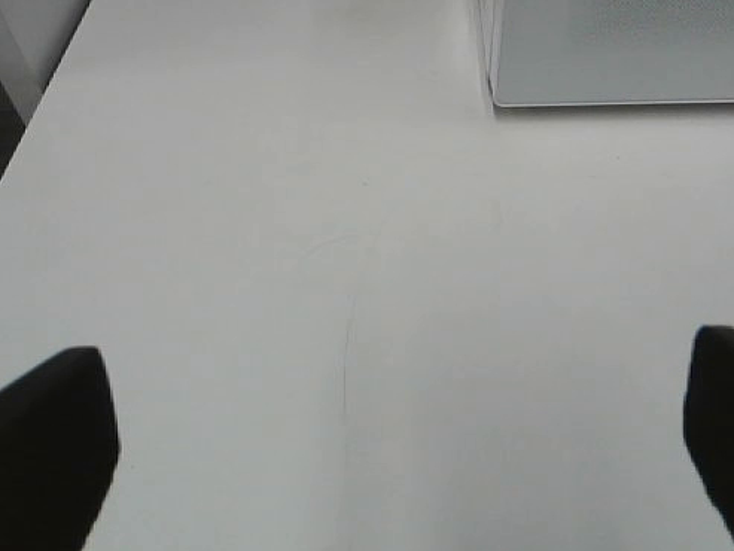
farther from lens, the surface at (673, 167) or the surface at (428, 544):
surface at (673, 167)
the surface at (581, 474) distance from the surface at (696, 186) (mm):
223
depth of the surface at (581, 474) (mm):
369
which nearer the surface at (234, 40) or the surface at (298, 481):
surface at (298, 481)
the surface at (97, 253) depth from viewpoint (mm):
485
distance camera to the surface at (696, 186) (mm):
480
